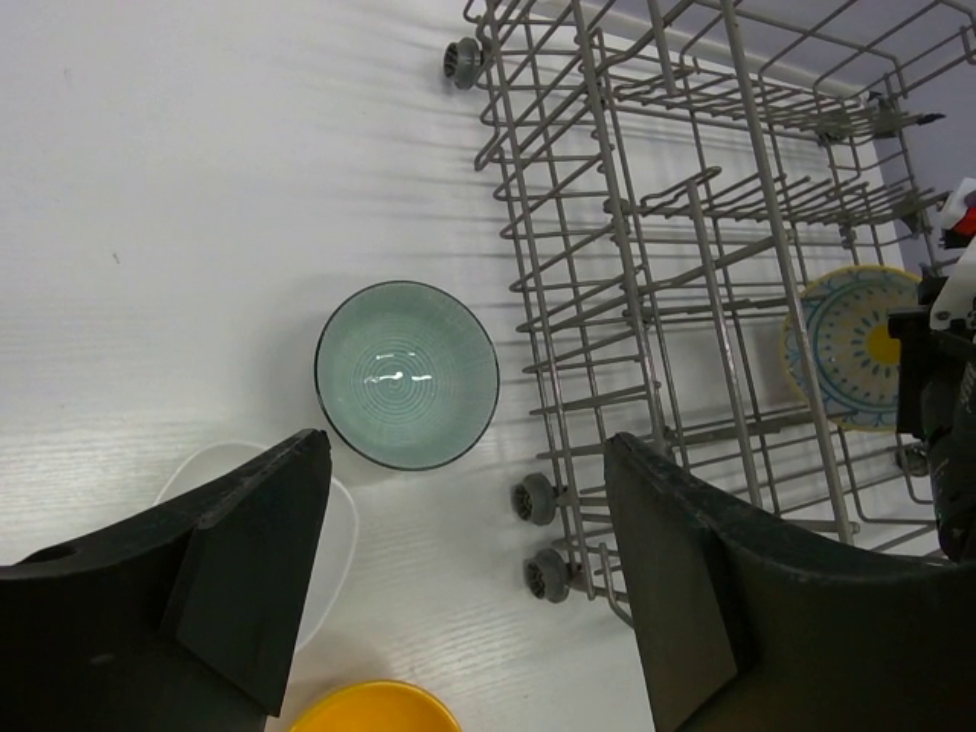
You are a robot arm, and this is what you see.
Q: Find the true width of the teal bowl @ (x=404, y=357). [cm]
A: ~10.9 centimetres
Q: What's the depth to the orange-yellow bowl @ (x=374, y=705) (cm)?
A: ~31.8 centimetres
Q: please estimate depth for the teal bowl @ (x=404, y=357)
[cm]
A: ~38.6 centimetres
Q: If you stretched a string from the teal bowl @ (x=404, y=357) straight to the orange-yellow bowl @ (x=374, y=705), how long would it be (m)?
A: ~0.201 metres
